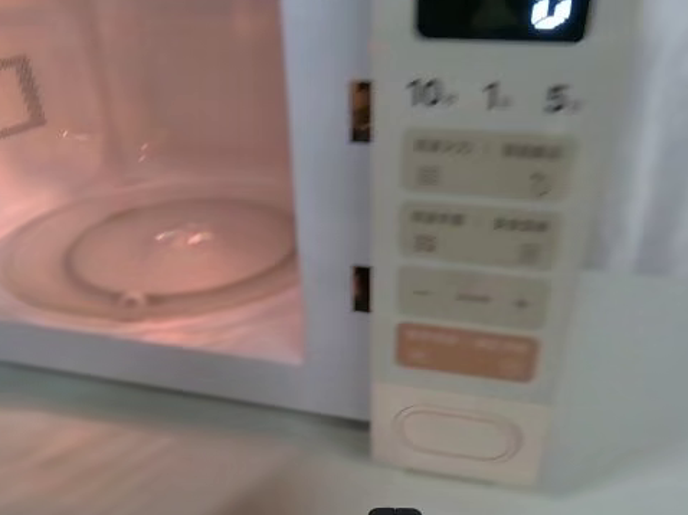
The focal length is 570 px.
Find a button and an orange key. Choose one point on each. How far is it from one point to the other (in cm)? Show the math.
Button: pixel (461, 433), depth ≈ 26.1 cm
Orange key: pixel (468, 356), depth ≈ 23.8 cm
Offset across the image ≈ 3.7 cm
Depth offset = 26.1 - 23.8 = 2.3 cm
Total distance = √(offset across the image² + depth offset²) = √(3.7² + 2.3²) = 4.4 cm
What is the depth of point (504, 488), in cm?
29.1
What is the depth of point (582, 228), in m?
0.198
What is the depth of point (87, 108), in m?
0.518
